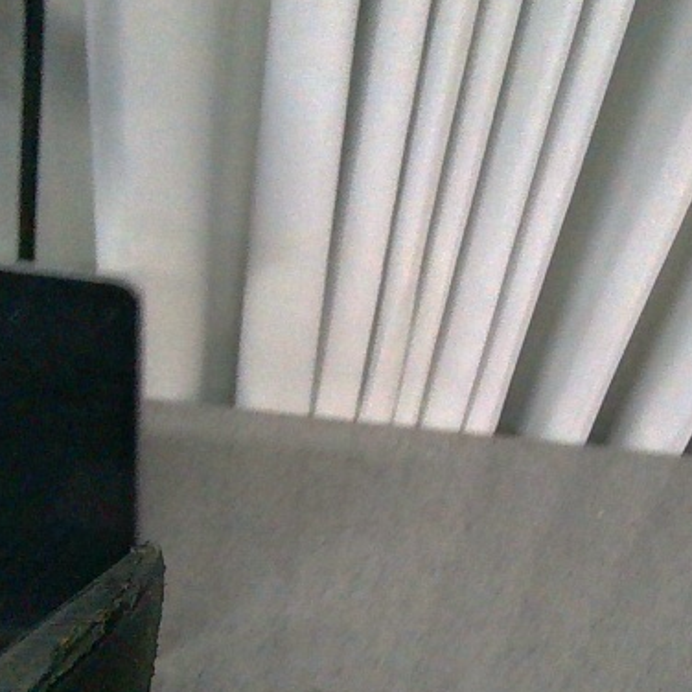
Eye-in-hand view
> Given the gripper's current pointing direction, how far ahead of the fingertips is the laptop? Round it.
About 0.18 m.
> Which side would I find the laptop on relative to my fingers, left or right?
Left.
